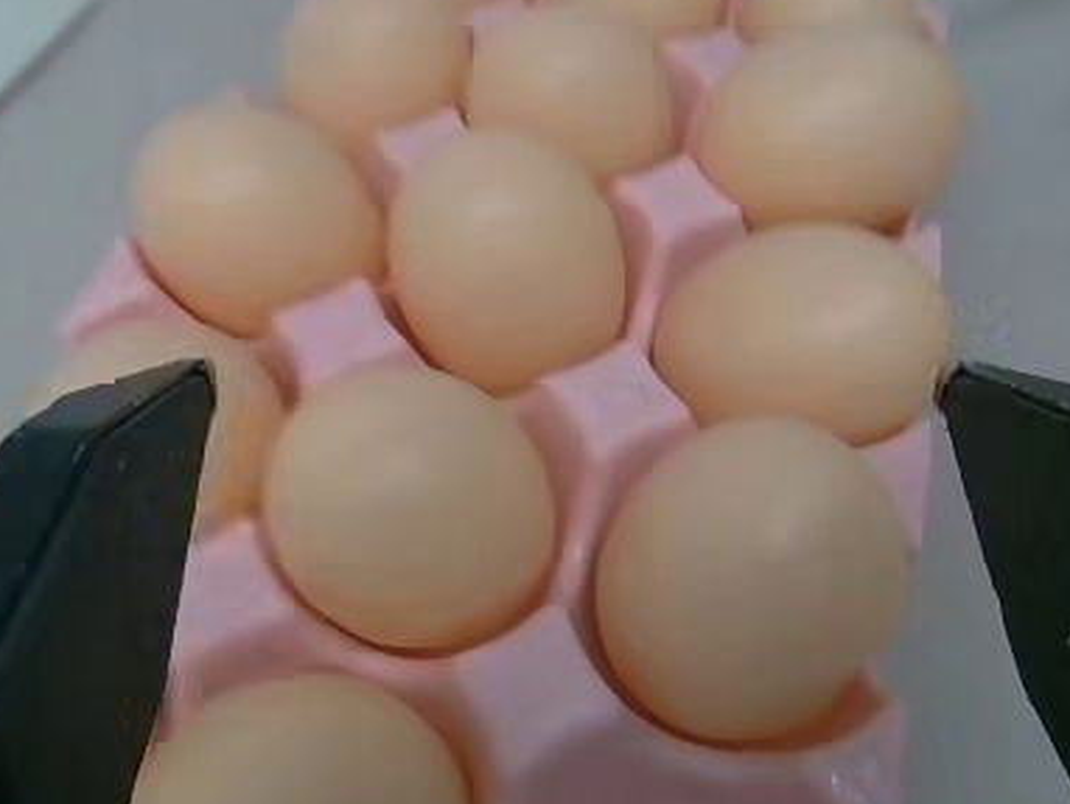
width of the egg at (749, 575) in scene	4.3 centimetres
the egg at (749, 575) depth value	13.4 centimetres
